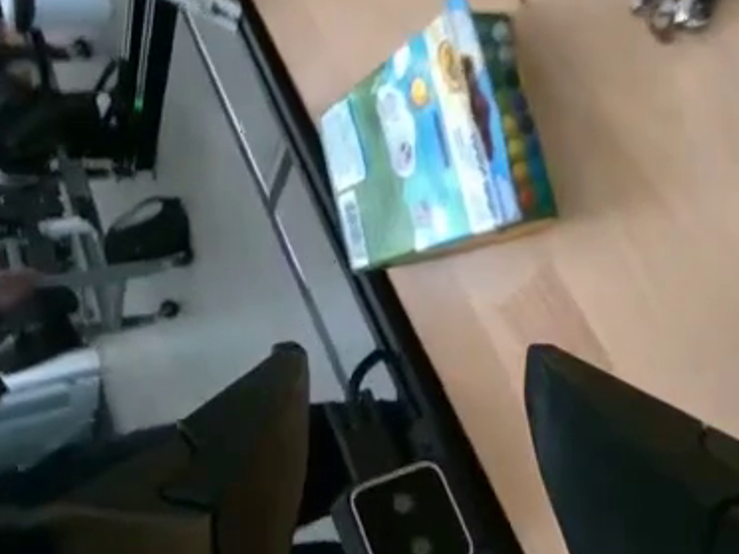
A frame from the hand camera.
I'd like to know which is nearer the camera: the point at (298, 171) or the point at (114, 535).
the point at (114, 535)
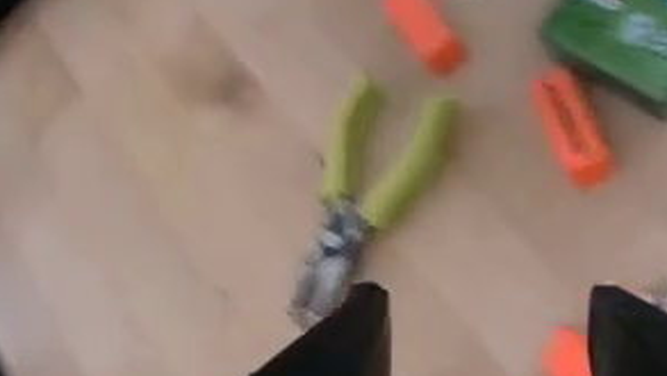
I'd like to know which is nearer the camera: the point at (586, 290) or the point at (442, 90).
the point at (586, 290)
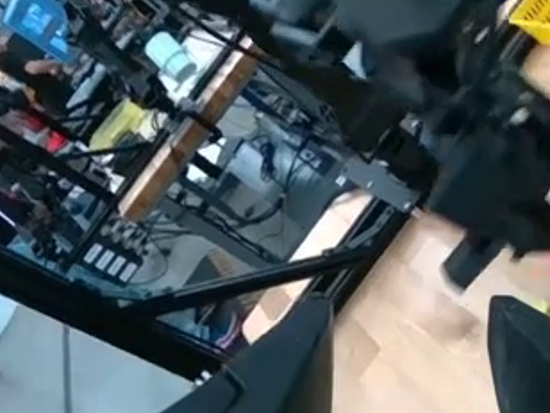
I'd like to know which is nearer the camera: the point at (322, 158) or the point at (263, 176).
the point at (322, 158)
